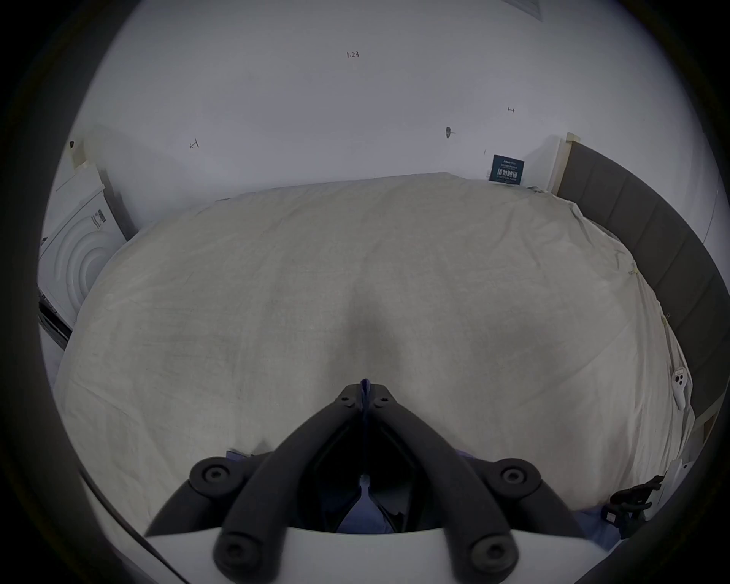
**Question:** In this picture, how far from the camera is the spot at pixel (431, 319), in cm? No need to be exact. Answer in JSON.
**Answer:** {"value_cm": 28}

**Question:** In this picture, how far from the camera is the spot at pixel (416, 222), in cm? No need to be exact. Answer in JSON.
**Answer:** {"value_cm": 45}

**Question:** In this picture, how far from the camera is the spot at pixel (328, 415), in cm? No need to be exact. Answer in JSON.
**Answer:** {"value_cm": 8}

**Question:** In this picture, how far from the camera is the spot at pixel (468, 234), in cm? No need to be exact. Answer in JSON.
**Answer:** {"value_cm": 42}

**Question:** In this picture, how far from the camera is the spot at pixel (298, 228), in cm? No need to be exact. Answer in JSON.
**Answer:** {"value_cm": 44}

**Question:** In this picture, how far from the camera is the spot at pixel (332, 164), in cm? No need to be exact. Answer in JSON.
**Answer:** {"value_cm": 70}

